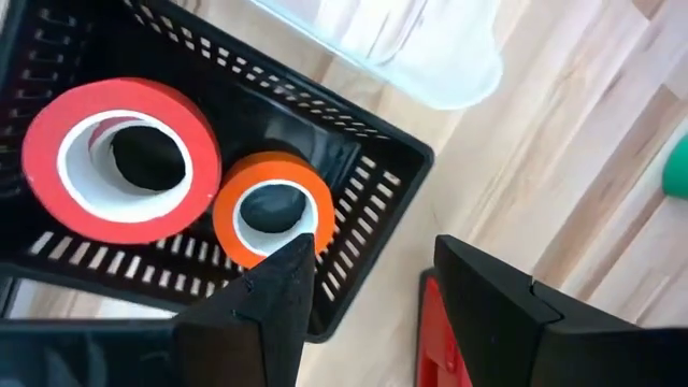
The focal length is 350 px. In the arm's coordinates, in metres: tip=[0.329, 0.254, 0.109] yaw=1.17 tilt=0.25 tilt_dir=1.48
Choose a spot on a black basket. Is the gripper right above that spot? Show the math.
Black basket: pixel (370, 184)
Going straight down, the gripper lands at: (332, 196)
Gap right in the image ≈ 0.021 m
Gap up in the image ≈ 0.005 m
Image right, in the arm's axes = (cos(yaw), sin(yaw)) = (cos(1.17), sin(1.17)) = (0.390, 0.921)
Image up, in the arm's axes = (-sin(yaw), cos(yaw)) = (-0.921, 0.390)
Move = gap right × image right + gap up × image up = 0.021 × (0.390, 0.921) + 0.005 × (-0.921, 0.390) = (0.004, 0.021) m
Target = tip + move = (0.329, 0.254) + (0.004, 0.021) = (0.333, 0.275) m
Length of the move = √(0.004² + 0.021²) = 0.021 m
Lined up (within 0.02 m)? 0.021 ≥ 0.02, so no
